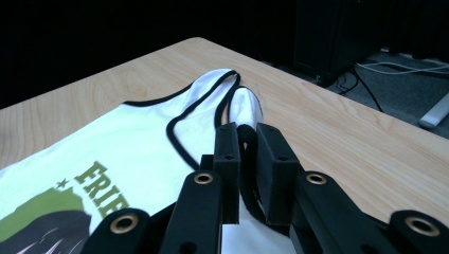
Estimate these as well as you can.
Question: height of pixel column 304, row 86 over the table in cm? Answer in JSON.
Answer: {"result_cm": 0.0}

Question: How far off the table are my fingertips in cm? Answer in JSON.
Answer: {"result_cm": 10.9}

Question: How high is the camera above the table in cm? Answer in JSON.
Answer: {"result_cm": 18.8}

